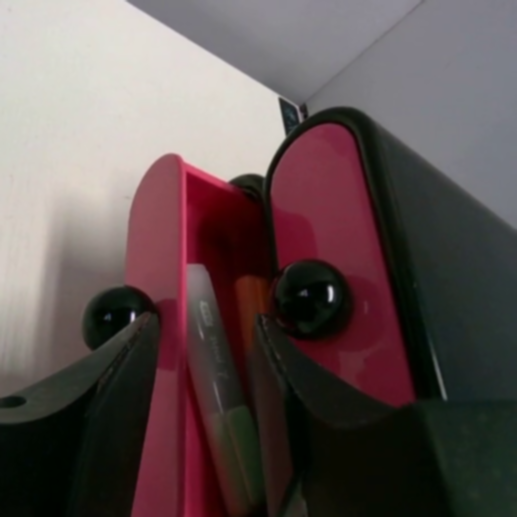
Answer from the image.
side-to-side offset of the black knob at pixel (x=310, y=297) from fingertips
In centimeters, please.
right: 3.8
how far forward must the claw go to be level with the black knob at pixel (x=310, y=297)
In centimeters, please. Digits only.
1.2
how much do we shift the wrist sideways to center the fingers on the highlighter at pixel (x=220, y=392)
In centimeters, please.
right: 0.5
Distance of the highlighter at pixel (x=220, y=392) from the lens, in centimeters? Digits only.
19.0
